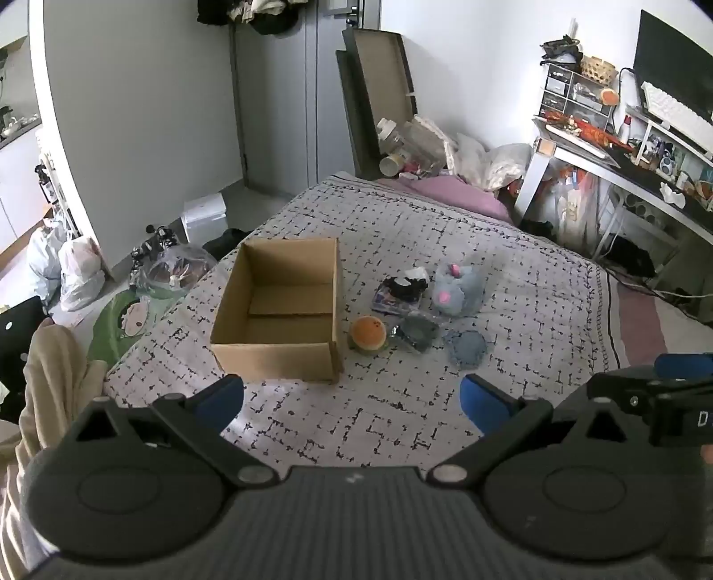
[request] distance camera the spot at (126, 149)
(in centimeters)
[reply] 99.7 cm
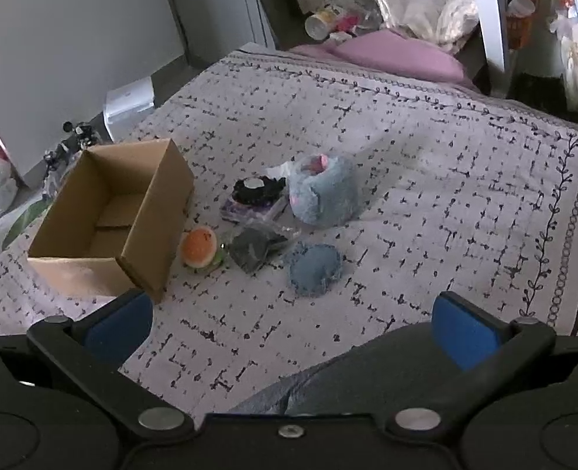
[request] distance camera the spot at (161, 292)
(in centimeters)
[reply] 49.1 cm
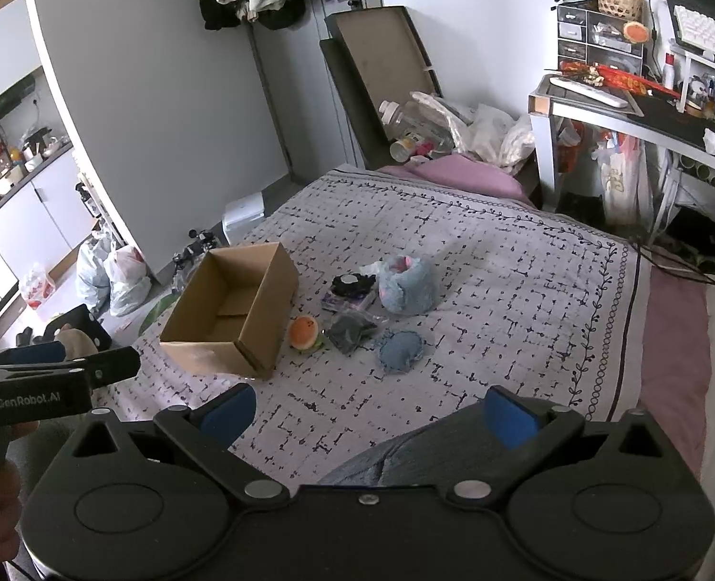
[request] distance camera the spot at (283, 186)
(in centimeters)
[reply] 184.8 cm
